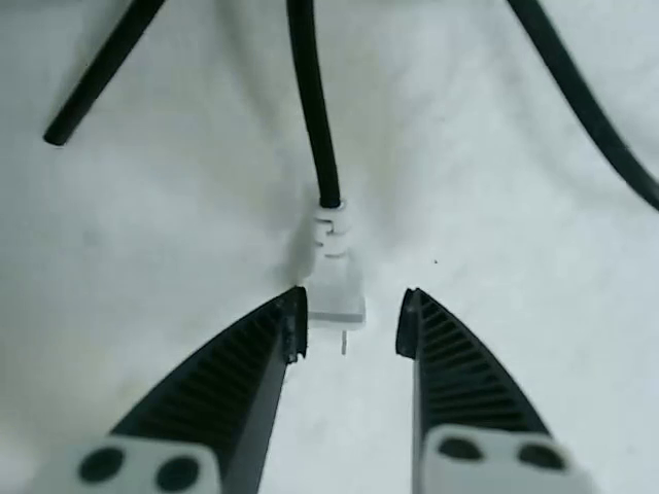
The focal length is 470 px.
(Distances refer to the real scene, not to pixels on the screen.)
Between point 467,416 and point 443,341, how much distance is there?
0.024m

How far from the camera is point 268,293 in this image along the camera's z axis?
0.147 meters

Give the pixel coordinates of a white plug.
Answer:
[337, 281]

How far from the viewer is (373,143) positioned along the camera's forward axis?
0.123 meters

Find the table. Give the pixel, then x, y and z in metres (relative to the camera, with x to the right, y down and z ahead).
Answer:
(125, 227), at (-0.058, -0.004, 0.137)

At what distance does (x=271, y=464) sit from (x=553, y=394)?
10.7 cm

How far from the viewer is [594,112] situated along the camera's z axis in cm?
11.4

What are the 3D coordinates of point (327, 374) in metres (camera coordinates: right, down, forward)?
(0.001, 0.046, 0.161)

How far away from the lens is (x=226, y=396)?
0.090 m

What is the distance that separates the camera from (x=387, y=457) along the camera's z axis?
17.8 centimetres

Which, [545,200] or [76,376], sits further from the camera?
[76,376]

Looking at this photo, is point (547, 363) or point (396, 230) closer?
point (396, 230)

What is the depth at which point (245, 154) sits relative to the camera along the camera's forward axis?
4.96 inches

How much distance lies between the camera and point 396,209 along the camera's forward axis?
0.433ft

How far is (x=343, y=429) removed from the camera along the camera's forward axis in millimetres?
172

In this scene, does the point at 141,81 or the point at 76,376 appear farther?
the point at 76,376

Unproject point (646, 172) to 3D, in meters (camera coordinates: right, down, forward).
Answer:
(0.084, -0.018, 0.122)

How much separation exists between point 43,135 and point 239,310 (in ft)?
0.240

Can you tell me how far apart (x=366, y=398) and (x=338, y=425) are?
0.017 m
